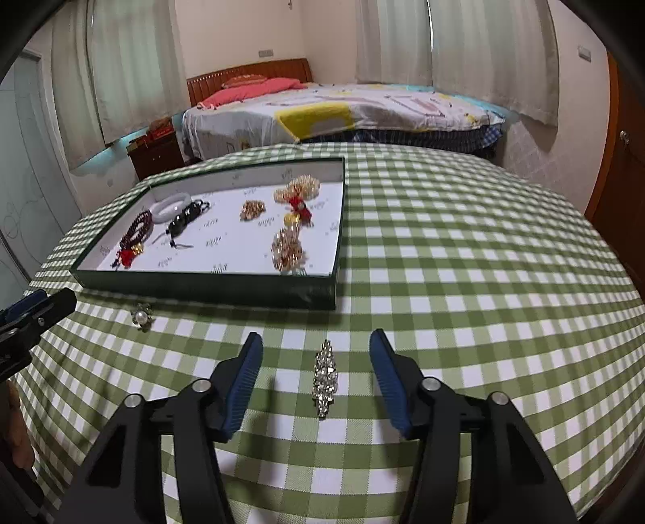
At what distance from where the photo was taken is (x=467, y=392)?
0.112 metres

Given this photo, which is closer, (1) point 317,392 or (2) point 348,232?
(1) point 317,392

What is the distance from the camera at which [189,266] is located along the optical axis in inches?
8.49

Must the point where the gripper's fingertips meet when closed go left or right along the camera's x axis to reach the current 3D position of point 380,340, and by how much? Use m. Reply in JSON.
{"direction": "right", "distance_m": 0.027}

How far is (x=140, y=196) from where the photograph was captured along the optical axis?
317 mm

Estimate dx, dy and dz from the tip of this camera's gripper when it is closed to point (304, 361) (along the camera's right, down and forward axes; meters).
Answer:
(-0.007, 0.015, 0.014)

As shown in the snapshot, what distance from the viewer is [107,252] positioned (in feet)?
0.844

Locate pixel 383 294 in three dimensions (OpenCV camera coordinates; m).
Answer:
(0.049, 0.013, 0.172)

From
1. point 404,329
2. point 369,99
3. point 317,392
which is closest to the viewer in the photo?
point 317,392

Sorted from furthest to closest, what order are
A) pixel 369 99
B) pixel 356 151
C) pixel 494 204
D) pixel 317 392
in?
1. pixel 369 99
2. pixel 356 151
3. pixel 494 204
4. pixel 317 392

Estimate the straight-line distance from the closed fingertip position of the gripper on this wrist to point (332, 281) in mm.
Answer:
38

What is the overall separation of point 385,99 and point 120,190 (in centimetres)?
246.6

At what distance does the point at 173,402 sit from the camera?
0.221 ft

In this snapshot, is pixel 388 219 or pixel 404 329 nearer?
pixel 404 329

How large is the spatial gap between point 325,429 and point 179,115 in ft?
8.410

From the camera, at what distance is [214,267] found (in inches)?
8.28

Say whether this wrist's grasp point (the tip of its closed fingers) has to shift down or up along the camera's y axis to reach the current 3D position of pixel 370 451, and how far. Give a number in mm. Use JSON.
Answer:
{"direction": "down", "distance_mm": 52}

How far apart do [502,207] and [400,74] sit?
1.780 metres

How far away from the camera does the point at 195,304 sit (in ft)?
0.600

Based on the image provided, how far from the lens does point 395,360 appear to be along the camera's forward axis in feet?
0.286

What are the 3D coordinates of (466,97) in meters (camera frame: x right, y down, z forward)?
(0.949, -1.118, 1.008)

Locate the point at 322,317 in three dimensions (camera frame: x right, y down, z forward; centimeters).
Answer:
(0.5, 2.8, 16.4)

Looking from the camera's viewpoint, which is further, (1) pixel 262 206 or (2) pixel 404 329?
(1) pixel 262 206

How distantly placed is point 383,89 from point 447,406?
1.619 m

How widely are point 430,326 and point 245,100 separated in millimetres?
2046

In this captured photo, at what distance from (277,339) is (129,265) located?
21.3cm

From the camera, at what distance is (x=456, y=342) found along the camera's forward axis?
5.38 inches
